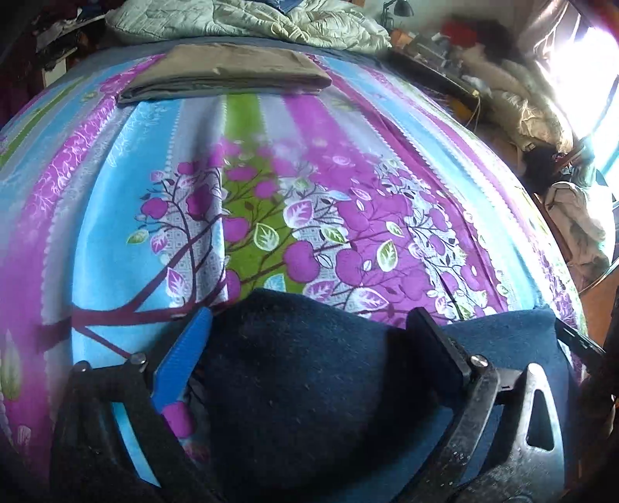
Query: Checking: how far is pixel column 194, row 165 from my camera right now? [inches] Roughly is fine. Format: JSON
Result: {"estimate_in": 7}
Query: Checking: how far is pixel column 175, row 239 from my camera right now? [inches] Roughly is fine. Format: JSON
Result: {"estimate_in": 5}
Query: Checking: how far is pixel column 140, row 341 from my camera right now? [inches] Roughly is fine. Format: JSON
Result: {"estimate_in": 4}
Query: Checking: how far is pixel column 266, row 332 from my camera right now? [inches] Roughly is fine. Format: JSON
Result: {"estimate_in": 4}
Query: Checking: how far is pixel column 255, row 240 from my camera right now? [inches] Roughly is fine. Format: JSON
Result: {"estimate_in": 6}
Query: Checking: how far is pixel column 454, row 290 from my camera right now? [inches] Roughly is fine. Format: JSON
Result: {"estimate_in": 6}
